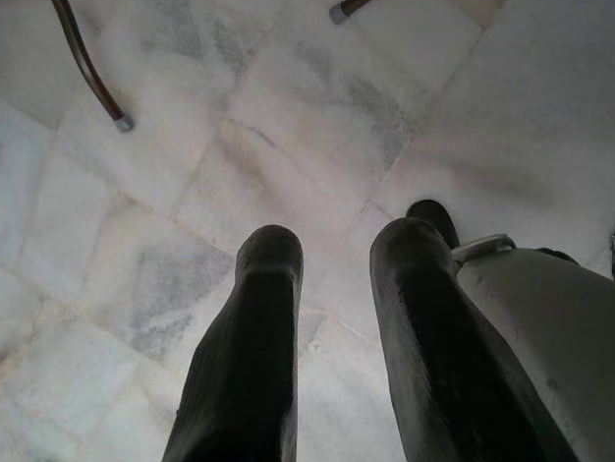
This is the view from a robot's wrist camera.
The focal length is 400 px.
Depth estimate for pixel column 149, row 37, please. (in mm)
630 millimetres

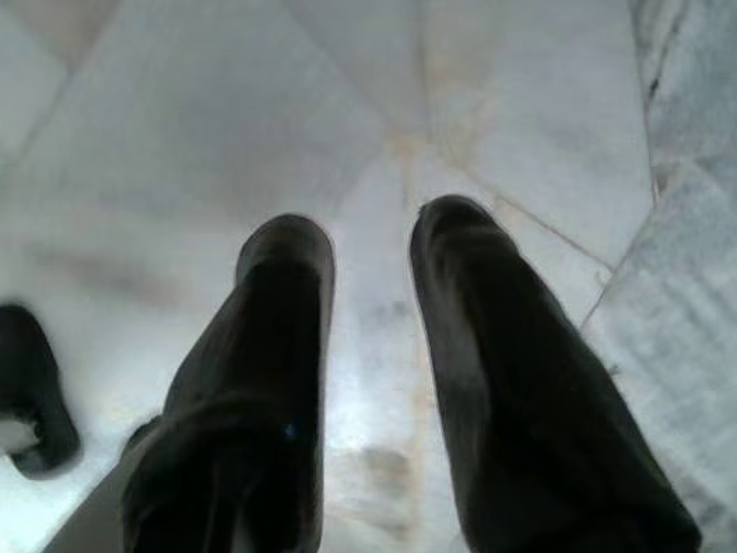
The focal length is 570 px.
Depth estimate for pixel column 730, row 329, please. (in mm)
679 millimetres

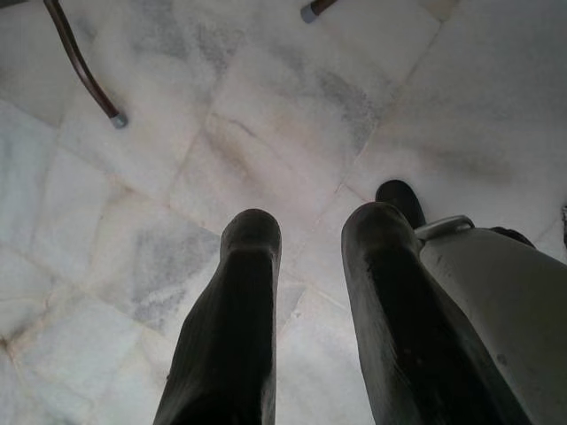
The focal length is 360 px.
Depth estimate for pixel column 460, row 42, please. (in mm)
542 millimetres

